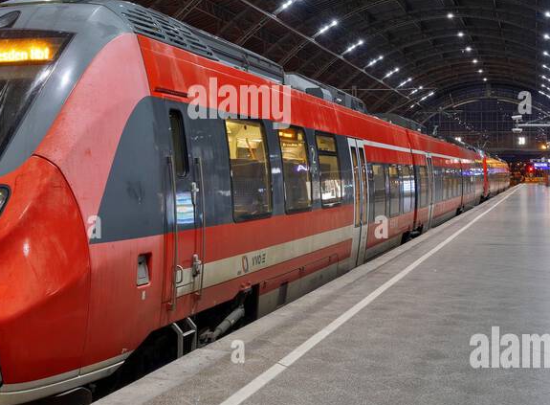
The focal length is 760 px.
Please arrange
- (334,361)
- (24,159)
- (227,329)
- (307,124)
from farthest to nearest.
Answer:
(307,124) > (227,329) > (334,361) > (24,159)

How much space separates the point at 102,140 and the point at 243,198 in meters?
2.72

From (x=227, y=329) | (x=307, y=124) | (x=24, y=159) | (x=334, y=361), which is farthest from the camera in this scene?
(x=307, y=124)

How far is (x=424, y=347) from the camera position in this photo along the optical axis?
7.32 m

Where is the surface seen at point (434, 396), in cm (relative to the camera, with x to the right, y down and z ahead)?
(115, 140, 570)

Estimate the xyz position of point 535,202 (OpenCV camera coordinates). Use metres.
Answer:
(14.23, -0.07, 42.62)

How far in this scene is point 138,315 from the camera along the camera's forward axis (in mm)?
5877

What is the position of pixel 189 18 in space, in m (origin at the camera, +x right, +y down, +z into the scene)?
(-4.43, -9.52, 38.65)

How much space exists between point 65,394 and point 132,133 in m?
2.00

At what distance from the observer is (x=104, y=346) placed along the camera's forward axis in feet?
17.9

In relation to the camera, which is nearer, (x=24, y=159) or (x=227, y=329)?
(x=24, y=159)

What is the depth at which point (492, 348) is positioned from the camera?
7246 mm

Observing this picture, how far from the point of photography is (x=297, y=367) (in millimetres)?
6454

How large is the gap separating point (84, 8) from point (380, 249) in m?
12.1

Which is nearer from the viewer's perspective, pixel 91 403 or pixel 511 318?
pixel 91 403

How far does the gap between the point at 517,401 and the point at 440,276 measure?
6.70 metres

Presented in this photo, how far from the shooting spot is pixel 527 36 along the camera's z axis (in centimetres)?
5914

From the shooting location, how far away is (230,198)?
7648mm

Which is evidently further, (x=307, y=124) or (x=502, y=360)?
(x=307, y=124)

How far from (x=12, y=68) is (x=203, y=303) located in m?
2.78

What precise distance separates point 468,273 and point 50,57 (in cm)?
885

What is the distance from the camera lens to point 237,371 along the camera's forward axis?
20.5 feet

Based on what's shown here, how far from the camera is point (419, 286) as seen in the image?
11.1 m
